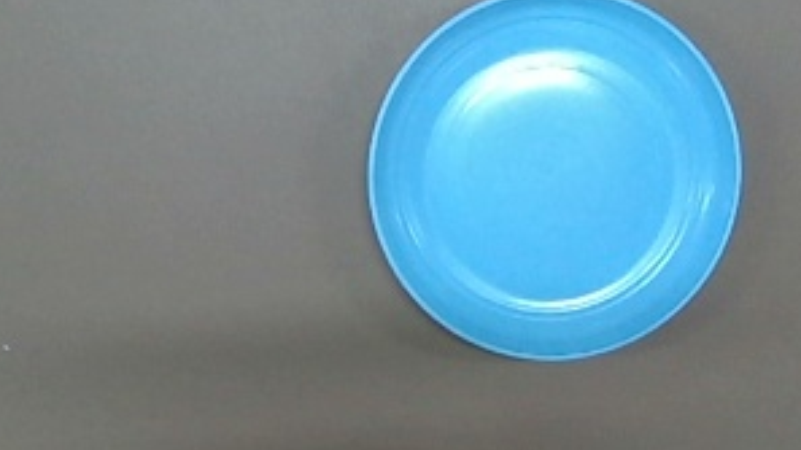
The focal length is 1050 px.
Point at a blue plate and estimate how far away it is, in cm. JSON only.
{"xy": [554, 144], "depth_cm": 56.4}
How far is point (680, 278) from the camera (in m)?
0.57
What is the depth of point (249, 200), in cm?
56.8
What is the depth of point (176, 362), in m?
0.58
